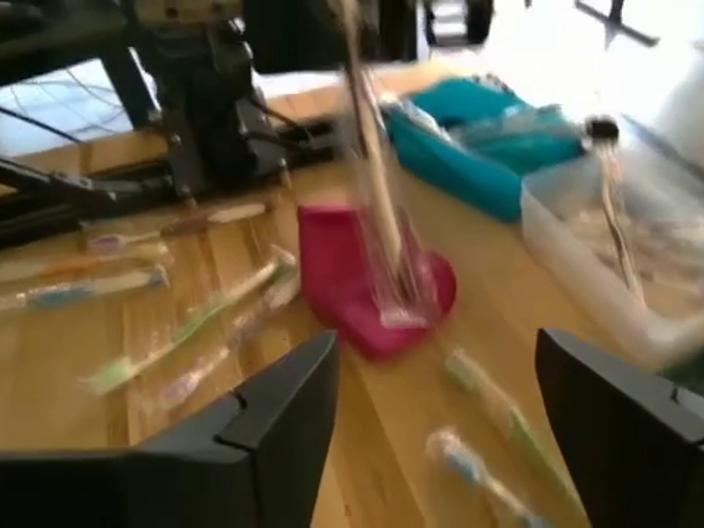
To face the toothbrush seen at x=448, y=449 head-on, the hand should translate 21 millimeters right and 180 millimeters down.
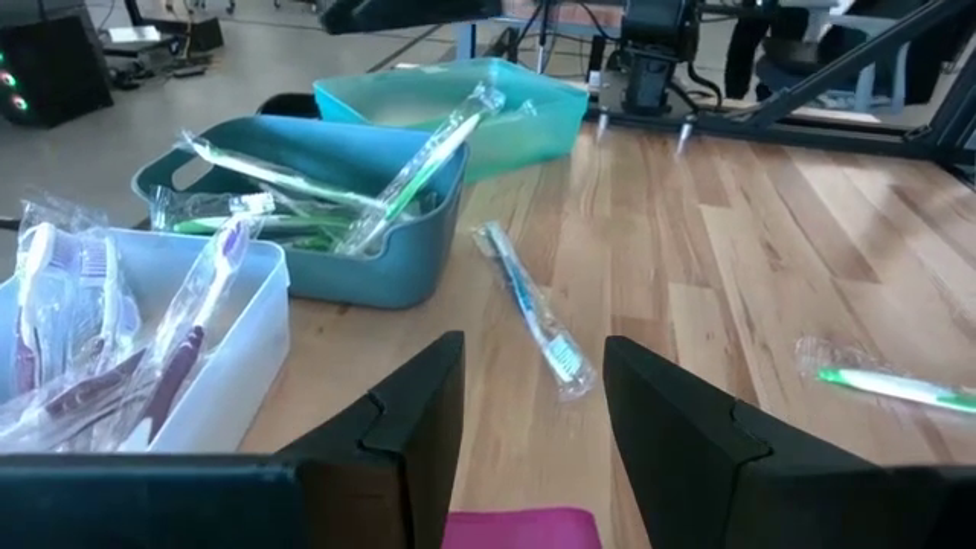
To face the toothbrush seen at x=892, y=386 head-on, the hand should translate 238 millimeters right and 110 millimeters down.
